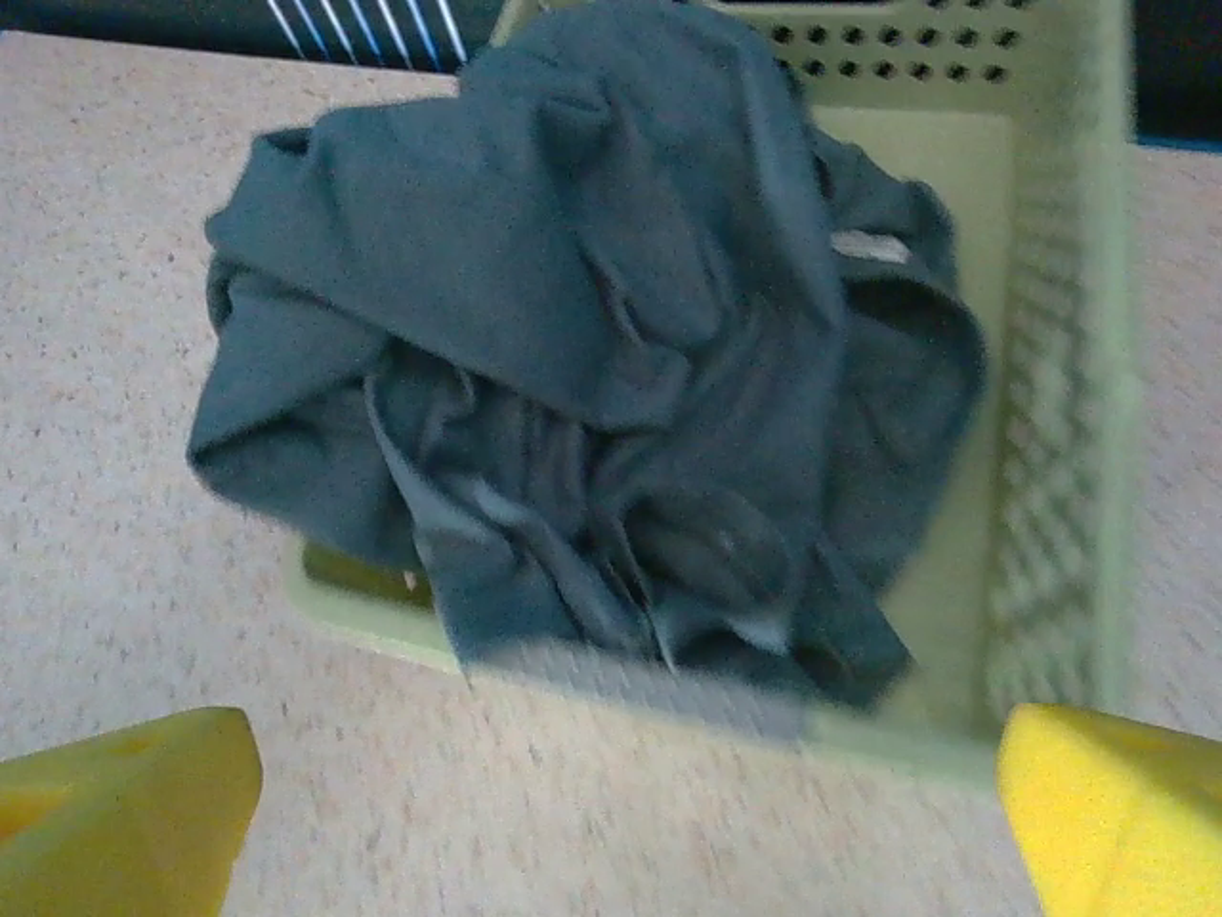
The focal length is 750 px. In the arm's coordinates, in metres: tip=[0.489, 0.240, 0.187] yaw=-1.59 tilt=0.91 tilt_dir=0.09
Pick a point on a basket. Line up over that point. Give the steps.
Basket: pixel (1062, 381)
Where the gripper would land: (701, 792)
Offset right in the picture ≈ 0.116 m
Offset up in the picture ≈ 0.107 m
Picture right, in the arm's axes = (cos(yaw), sin(yaw)) = (cos(-1.59), sin(-1.59)) = (-0.019, -1.000)
Picture up, in the arm's axes = (-sin(yaw), cos(yaw)) = (1.000, -0.019)
Move = offset right · picture right + offset up · picture up = 0.116 · (-0.019, -1.000) + 0.107 · (1.000, -0.019) = (0.105, -0.118) m
Goal = tip + move = (0.489, 0.240) + (0.105, -0.118) = (0.594, 0.122) m
Distance to move = √(0.105² + (-0.118)²) = 0.158 m
Lined up already (within 0.02 m)? 0.158 ≥ 0.02, so no
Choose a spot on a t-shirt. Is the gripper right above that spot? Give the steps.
T-shirt: pixel (573, 381)
Where the gripper would land: (701, 792)
Offset right in the picture ≈ -0.027 m
Offset up in the picture ≈ 0.108 m
Picture right, in the arm's axes = (cos(yaw), sin(yaw)) = (cos(-1.59), sin(-1.59)) = (-0.019, -1.000)
Picture up, in the arm's axes = (-sin(yaw), cos(yaw)) = (1.000, -0.019)
Move = offset right · picture right + offset up · picture up = -0.027 · (-0.019, -1.000) + 0.108 · (1.000, -0.019) = (0.109, 0.025) m
Goal = tip + move = (0.489, 0.240) + (0.109, 0.025) = (0.598, 0.265) m
Distance to move = √(0.109² + 0.025²) = 0.112 m
Lined up (within 0.02 m)? 0.112 ≥ 0.02, so no
